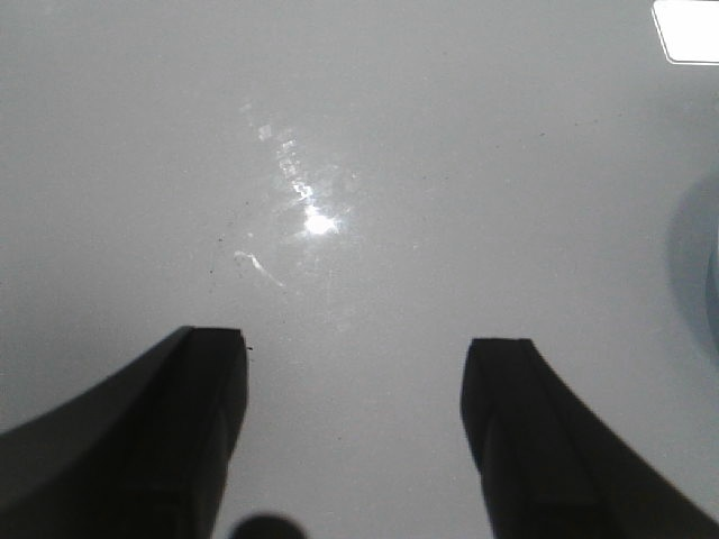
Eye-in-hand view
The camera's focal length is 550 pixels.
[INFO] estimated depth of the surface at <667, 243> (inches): 13
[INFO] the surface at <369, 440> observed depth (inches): 11
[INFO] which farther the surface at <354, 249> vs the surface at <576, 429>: surface at <354, 249>
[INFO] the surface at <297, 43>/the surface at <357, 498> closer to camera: surface at <357, 498>
